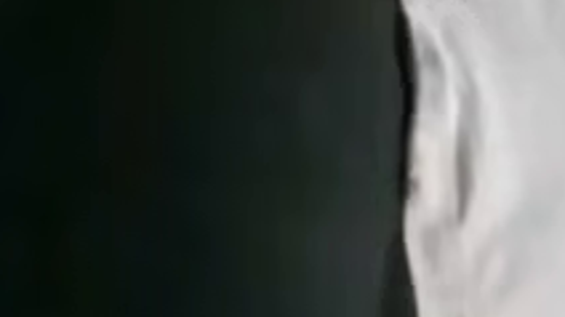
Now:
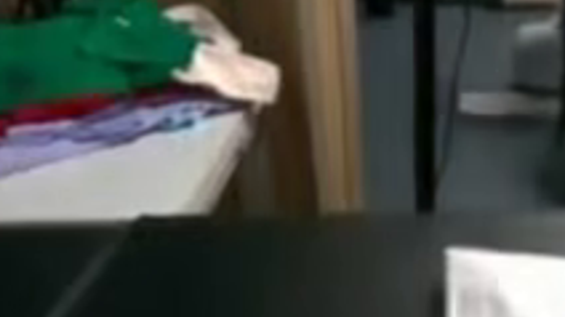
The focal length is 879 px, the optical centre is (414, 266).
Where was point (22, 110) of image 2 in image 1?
out of view
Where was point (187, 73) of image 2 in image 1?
out of view
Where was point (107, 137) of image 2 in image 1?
out of view
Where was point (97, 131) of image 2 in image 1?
out of view
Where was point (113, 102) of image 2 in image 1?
out of view
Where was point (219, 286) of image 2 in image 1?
out of view
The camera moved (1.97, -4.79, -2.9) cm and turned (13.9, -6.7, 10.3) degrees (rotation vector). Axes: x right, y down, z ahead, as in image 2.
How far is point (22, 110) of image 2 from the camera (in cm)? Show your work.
Match in image 1: out of view, so can't triangulate
Depth ≈ 78.8 cm
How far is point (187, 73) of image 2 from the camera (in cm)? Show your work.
Match in image 1: out of view, so can't triangulate
Depth ≈ 83.8 cm
